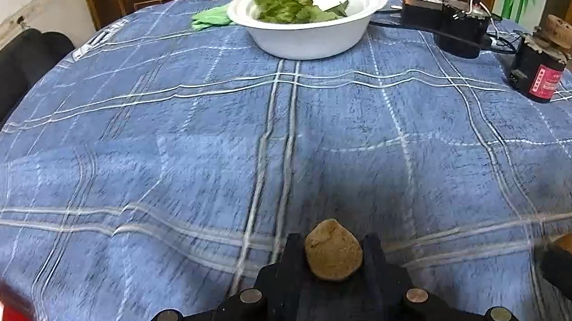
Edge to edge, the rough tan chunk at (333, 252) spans 0.025m.
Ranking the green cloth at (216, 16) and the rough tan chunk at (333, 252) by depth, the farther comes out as the green cloth.
